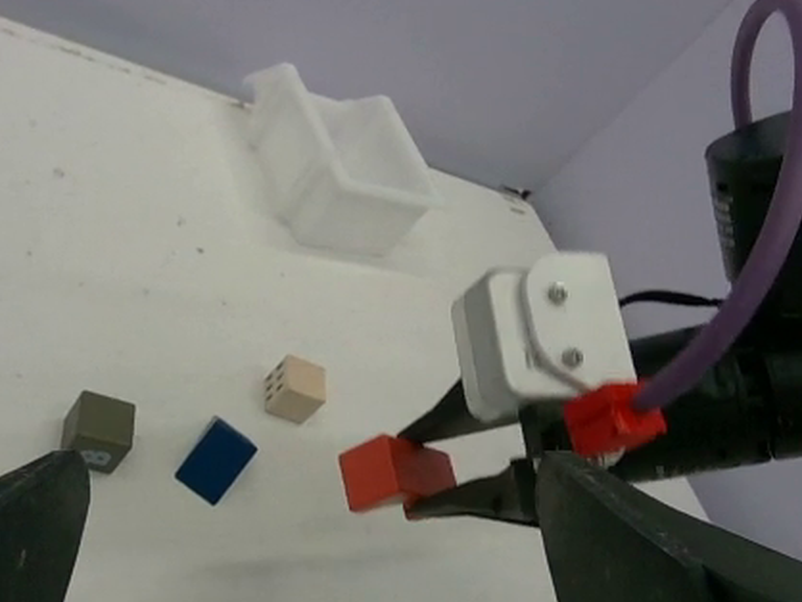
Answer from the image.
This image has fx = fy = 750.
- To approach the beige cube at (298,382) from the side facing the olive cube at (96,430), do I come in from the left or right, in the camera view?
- Left
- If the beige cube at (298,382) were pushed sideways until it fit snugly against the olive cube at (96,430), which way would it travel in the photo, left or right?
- Left
